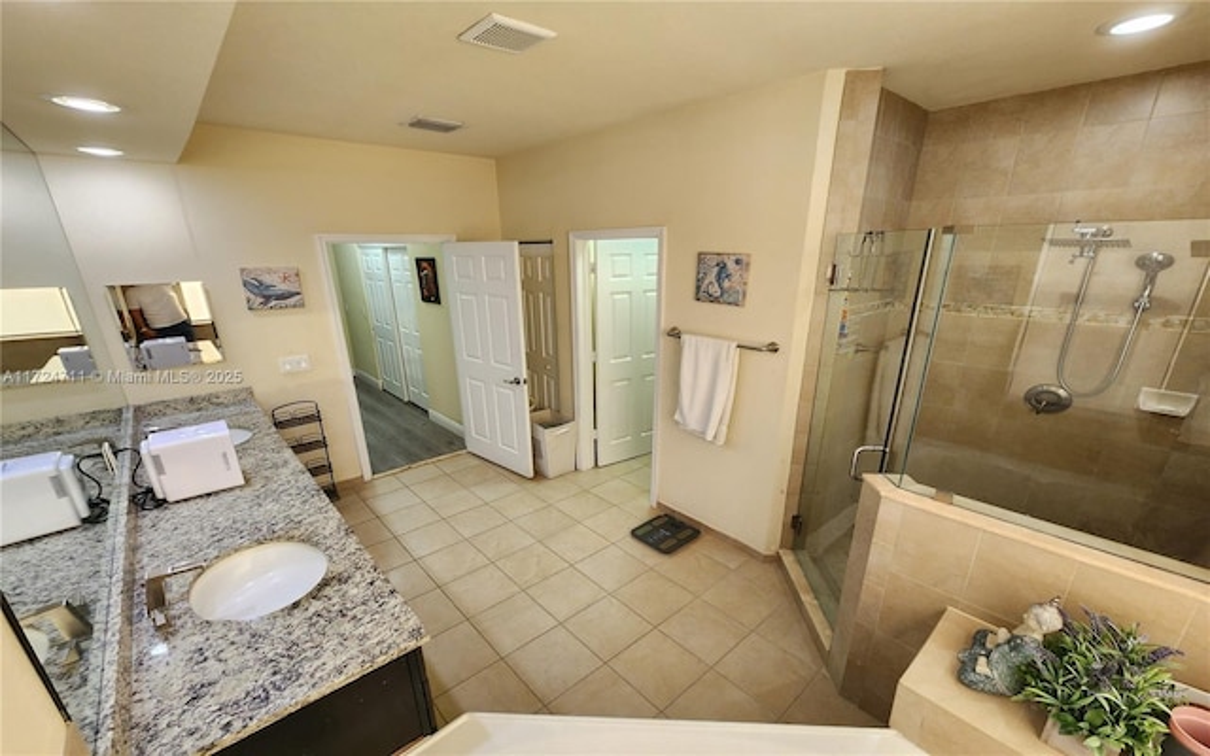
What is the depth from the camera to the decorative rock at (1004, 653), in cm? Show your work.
Edges: (1054, 599), (983, 693)
True size across the line of sight ≈ 31.3 cm
Size in the image = √((1054 - 983)² + (693 - 599)²) = 118 px
Focal length ≈ 460 px
Distance from the camera = focal length · true size / size in the image = 460 · 31.3 / 118 = 122.0 cm
